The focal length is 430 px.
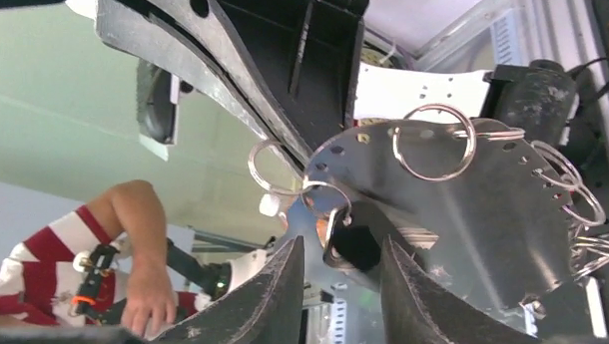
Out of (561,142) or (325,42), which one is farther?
(561,142)

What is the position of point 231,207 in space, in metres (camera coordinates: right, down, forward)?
(-0.334, 0.169, 2.031)

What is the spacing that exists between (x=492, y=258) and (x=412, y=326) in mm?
95

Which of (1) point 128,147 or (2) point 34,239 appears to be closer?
(2) point 34,239

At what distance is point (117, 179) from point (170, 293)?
1120 mm

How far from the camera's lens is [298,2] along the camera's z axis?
176mm

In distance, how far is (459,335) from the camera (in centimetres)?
6.7

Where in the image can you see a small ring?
(324, 201)

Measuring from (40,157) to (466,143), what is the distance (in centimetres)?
189.2

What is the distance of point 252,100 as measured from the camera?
16.1cm

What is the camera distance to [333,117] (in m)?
0.167

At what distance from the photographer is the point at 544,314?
415 mm

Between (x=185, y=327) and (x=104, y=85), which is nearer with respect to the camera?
(x=185, y=327)

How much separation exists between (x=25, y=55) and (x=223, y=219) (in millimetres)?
1108

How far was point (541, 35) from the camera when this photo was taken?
53.5cm

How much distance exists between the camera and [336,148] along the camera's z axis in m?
0.145

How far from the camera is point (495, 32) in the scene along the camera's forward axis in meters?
0.612

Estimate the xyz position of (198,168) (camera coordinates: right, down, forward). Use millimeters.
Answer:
(-414, -13, 1751)
